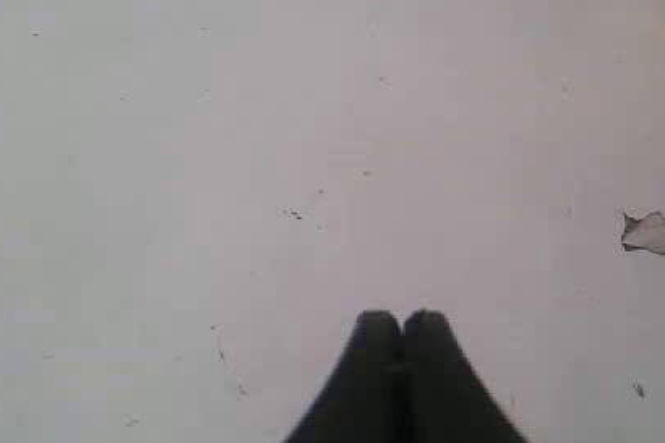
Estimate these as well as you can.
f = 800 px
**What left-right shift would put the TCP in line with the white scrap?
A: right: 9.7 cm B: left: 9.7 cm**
A

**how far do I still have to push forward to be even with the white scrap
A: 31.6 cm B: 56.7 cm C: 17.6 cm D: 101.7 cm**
C

